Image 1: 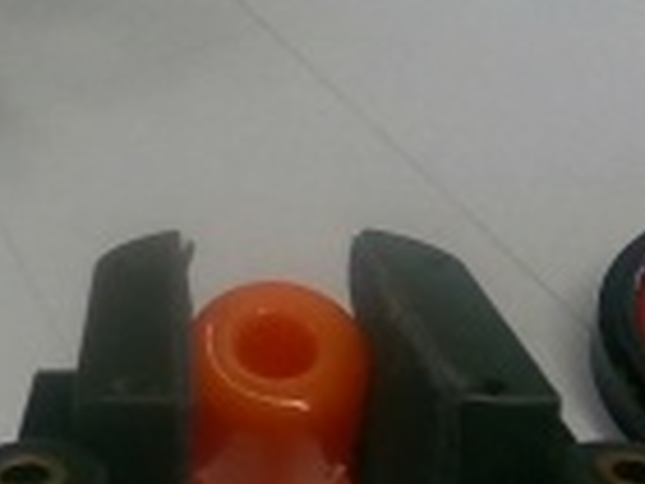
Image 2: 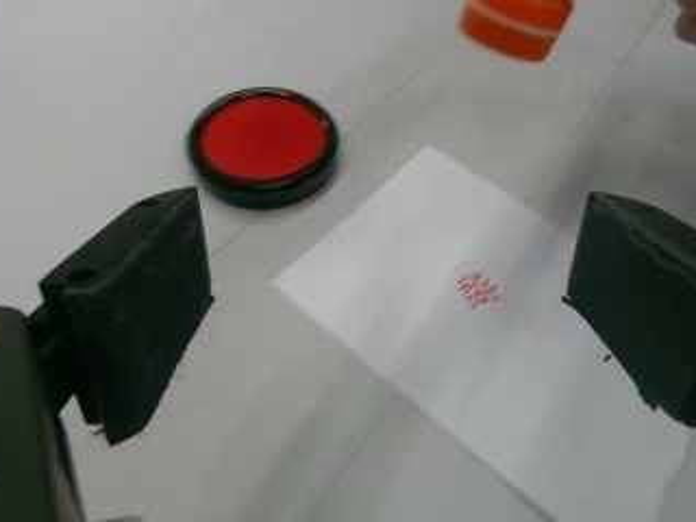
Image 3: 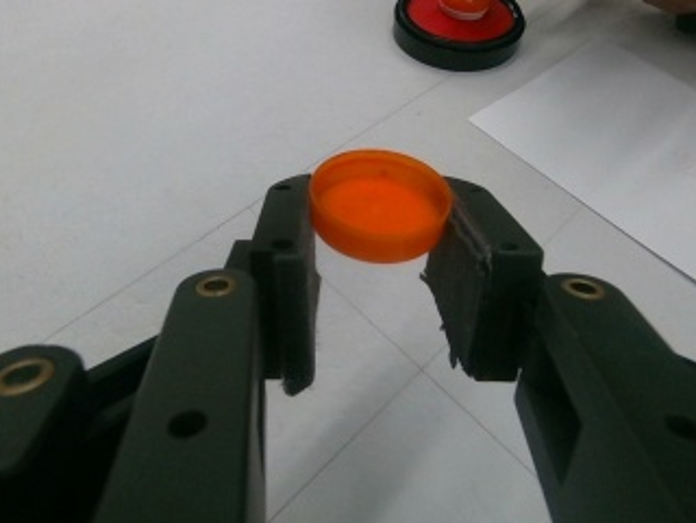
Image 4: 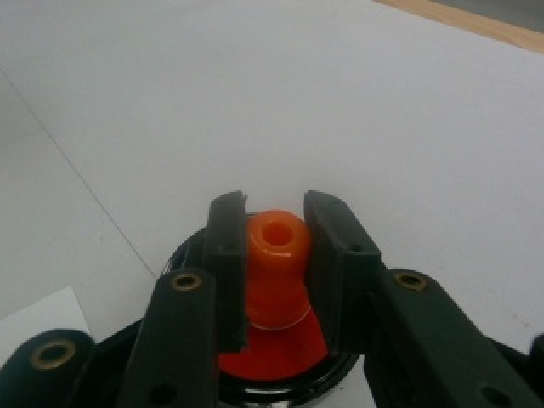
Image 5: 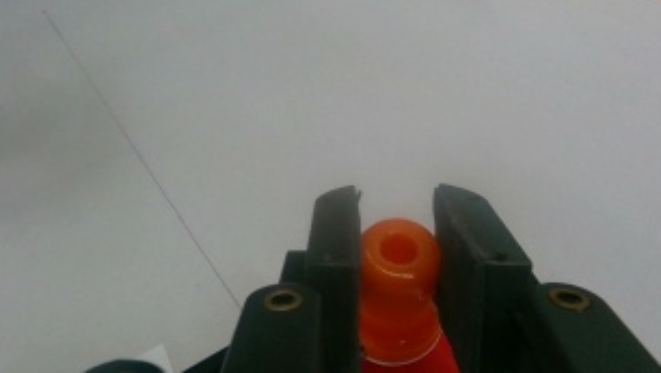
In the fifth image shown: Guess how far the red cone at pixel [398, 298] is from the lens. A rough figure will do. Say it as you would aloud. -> nine centimetres
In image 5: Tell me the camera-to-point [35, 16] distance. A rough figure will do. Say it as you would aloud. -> thirty-four centimetres
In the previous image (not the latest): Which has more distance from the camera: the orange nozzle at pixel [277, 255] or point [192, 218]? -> point [192, 218]
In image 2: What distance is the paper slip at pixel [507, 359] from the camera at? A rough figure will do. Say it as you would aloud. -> seventeen centimetres
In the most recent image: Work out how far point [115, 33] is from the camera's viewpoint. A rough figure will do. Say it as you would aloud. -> thirty-one centimetres
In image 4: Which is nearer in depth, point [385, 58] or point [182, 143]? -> point [182, 143]
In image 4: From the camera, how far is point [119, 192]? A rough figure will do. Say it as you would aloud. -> seventeen centimetres
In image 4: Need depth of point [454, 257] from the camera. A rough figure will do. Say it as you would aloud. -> fifteen centimetres
